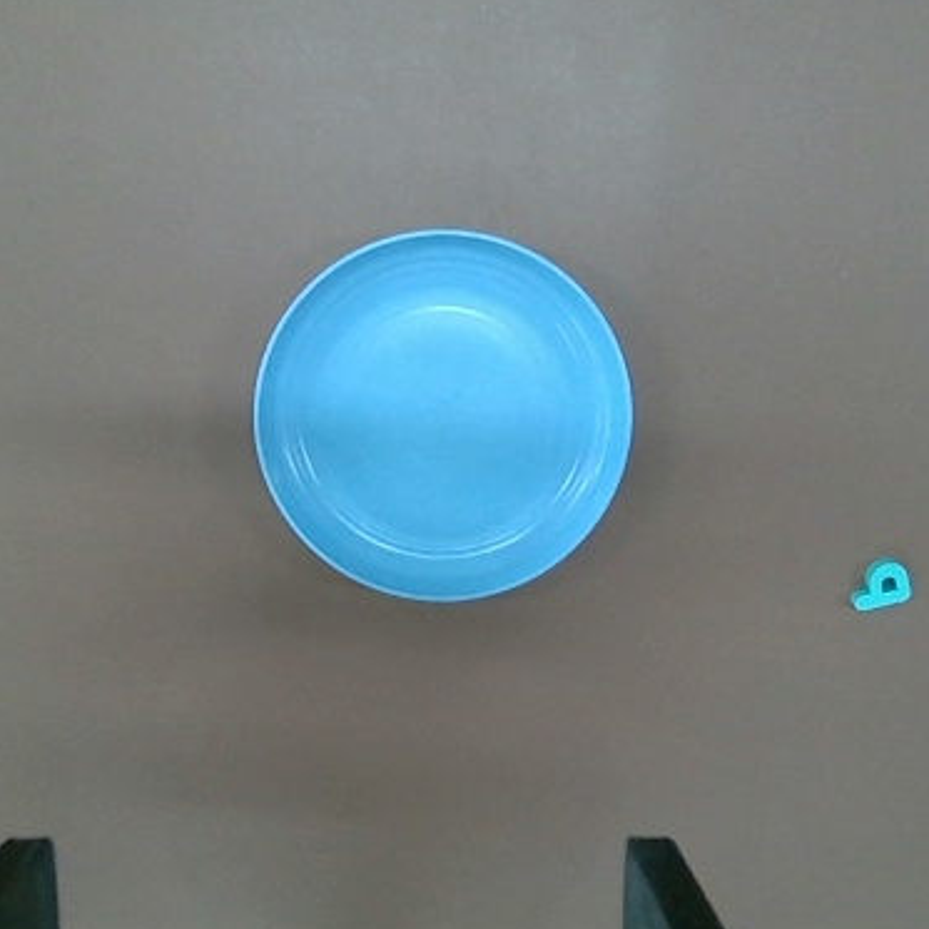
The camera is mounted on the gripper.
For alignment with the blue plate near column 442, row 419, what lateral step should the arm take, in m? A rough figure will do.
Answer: 0.03 to the right
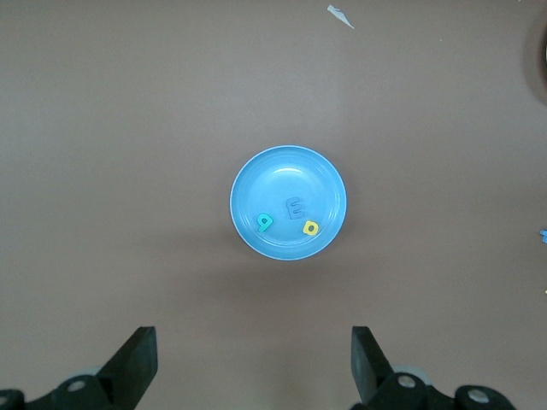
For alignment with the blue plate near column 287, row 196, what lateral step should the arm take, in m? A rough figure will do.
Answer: 0.03 to the right
